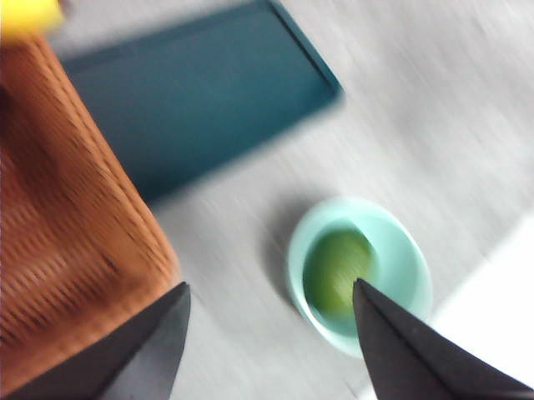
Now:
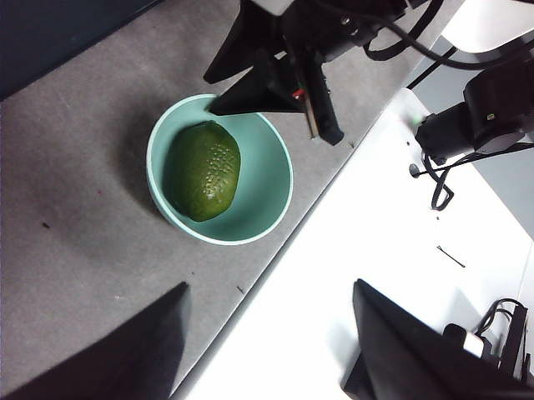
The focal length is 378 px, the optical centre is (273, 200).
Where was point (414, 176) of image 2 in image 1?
out of view
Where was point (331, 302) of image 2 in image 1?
out of view
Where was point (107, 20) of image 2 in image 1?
[275, 130]
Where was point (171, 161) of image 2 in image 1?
[312, 259]
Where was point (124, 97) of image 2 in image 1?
[279, 195]
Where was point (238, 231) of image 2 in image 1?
hidden
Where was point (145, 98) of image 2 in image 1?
[295, 197]
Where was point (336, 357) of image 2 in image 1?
out of view
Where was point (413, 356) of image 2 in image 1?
on the gripper
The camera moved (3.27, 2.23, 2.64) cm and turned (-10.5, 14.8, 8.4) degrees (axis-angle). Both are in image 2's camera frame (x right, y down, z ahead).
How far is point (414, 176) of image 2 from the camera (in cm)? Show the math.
In image 1: out of view, so can't triangulate
Depth ≈ 48.3 cm
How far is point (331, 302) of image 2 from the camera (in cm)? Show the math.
In image 1: out of view, so can't triangulate
Depth ≈ 37.8 cm
